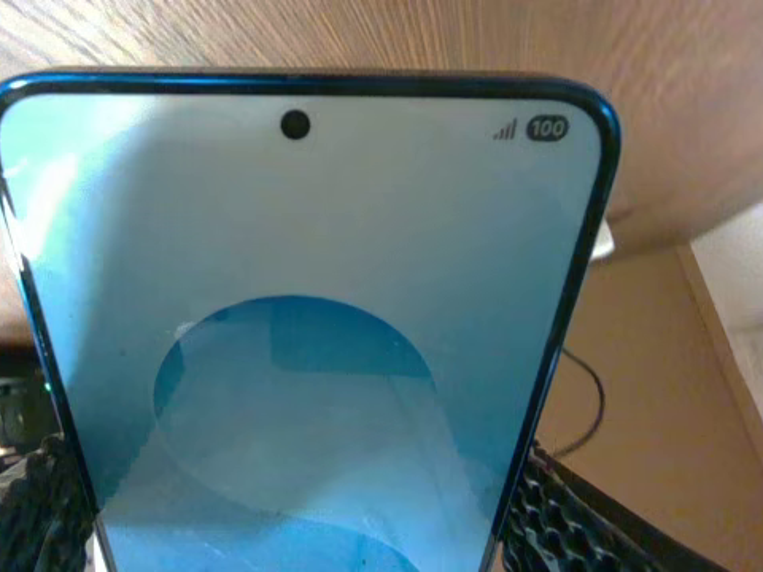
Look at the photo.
distance camera the phone at pixel (301, 239)
Measure in mm.
Answer: 66 mm
camera view, up or down, to get the fingers pointed at the phone at pixel (301, 239)
Answer: up
